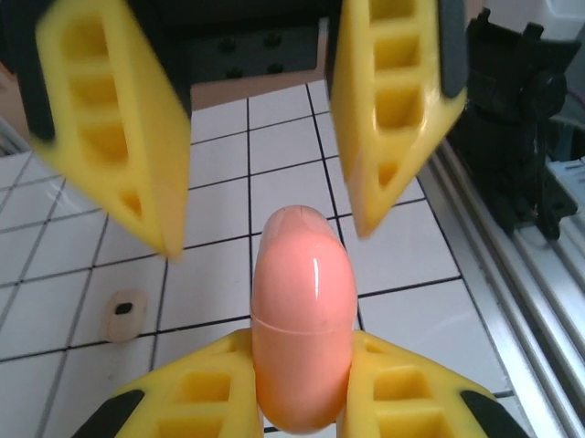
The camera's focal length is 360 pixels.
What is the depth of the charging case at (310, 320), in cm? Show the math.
Real span ≈ 2.0 cm
Opposite edges: (252, 317), (354, 323)
Span in the image = sqrt((354 - 252)^2 + (323 - 317)^2) = 102 px
Depth = focal length * real span / span in the image = 360 * 2.0 / 102 = 7.1 cm
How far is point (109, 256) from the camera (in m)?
0.441
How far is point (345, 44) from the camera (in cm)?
8.8
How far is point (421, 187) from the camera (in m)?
0.408
